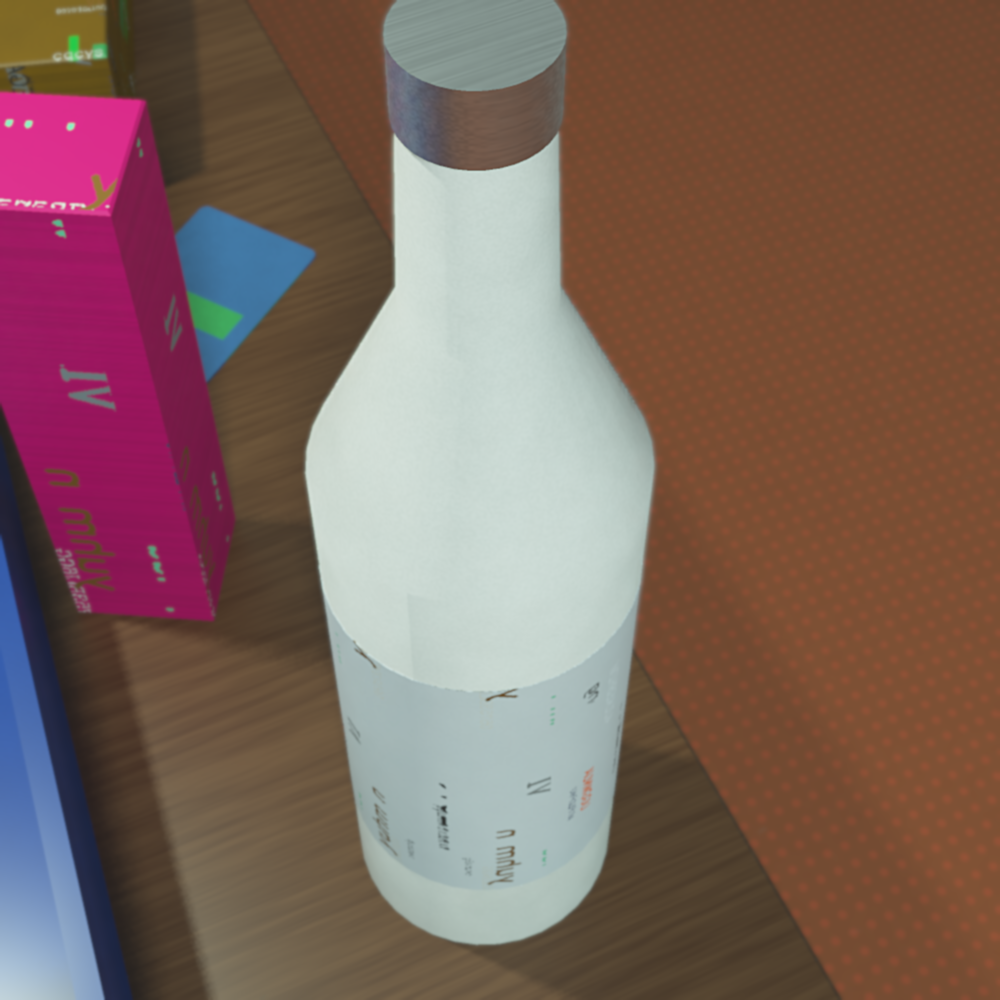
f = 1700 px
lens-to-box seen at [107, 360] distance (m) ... 0.456
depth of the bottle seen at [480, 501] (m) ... 0.335
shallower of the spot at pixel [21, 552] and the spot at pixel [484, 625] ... spot at pixel [484, 625]
